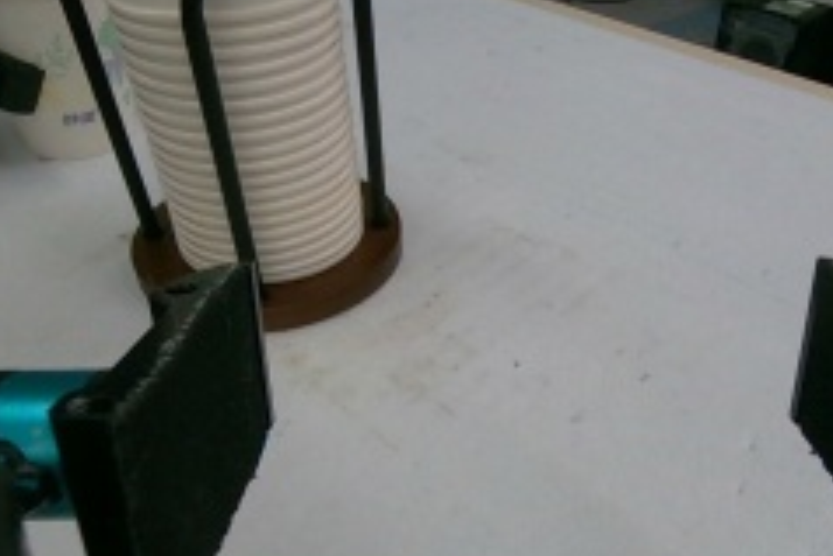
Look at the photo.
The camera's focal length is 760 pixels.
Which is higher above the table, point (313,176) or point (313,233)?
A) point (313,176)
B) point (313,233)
A
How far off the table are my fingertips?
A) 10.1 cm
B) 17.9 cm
A
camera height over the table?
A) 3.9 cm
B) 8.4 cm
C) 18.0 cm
C
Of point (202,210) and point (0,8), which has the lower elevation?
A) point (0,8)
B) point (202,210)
B
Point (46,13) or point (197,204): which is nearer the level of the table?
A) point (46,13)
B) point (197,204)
B
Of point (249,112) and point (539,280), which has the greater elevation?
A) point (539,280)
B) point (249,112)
B
